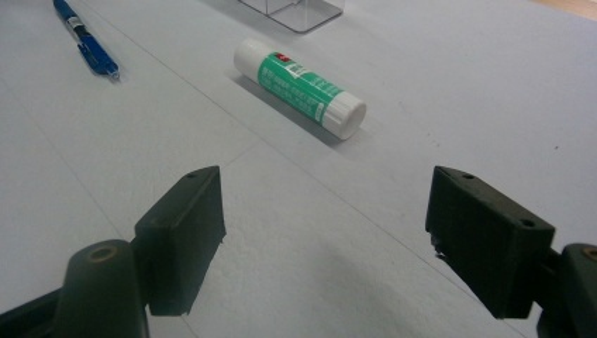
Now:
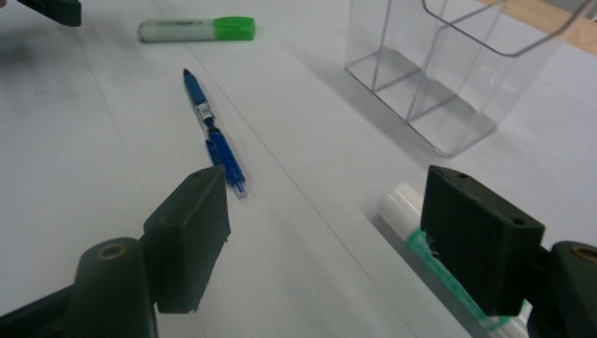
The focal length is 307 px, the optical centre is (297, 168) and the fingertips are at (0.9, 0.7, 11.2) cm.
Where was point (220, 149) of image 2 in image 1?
[92, 49]
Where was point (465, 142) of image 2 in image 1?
[315, 23]
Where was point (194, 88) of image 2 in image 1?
[63, 6]
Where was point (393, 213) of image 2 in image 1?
[245, 60]
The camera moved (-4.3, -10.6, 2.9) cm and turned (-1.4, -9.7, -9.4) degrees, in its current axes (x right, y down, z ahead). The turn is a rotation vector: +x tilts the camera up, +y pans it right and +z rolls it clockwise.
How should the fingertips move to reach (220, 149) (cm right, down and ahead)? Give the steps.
Same point in image 1: (92, 49)
Lens distortion: small
Without the rotation = (92, 49) rotated by (1.4, 9.7, 9.4) degrees = (179, 25)
Shift in y = 25 - 149 = -124 px
Pixels from centre = 25 - 168 = -143 px
Depth = (focal length * move down - pixels from centre * move ahead) / shift = (307 * (-10.6) - (-143) * 2.9) / (-124) = (-3254.2 - (-414.7)) / (-124) = -2839.5 / (-124) = 22.9 cm
Right of the camera = (x - centre x) * depth / focal length = (220 - 297) * 22.9 / 307 = -5.7 cm
Down from the camera = (y - centre y) * depth / focal length = (149 - 168) * 22.9 / 307 = -1.4 cm
From the fingertips = (right, down, depth) - fingertips = (-5.7, -1.4, 22.9) - (0.9, 0.7, 11.2) = (-6.6, -2.1, 11.7) cm
Between the fingers? no
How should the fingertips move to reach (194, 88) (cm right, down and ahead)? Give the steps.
Same point in image 1: (63, 6)
Lens distortion: small
Without the rotation = (63, 6) rotated by (1.4, 9.7, 9.4) degrees = (160, -17)
Shift in y = -17 - 88 = -105 px
Pixels from centre = -17 - 168 = -185 px
Depth = (focal length * move down - pixels from centre * move ahead) / shift = (307 * (-10.6) - (-185) * 2.9) / (-105) = (-3254.2 - (-536.5)) / (-105) = -2717.7 / (-105) = 25.9 cm
Right of the camera = (x - centre x) * depth / focal length = (194 - 297) * 25.9 / 307 = -8.7 cm
Down from the camera = (y - centre y) * depth / focal length = (88 - 168) * 25.9 / 307 = -6.7 cm
From the fingertips = (right, down, depth) - fingertips = (-8.7, -6.7, 25.9) - (0.9, 0.7, 11.2) = (-9.6, -7.4, 14.7) cm
Between the fingers? no
